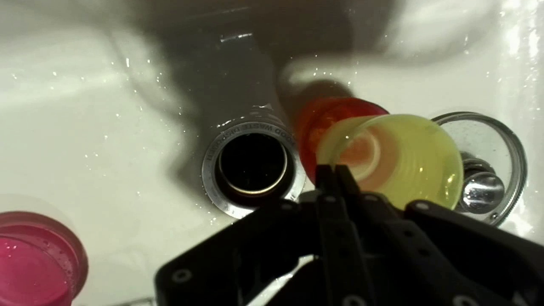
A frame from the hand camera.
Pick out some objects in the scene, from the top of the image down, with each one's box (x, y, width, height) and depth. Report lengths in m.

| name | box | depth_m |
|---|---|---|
| sink drain | [202, 122, 104, 96] | 0.346 |
| red plastic cup | [0, 212, 88, 94] | 0.319 |

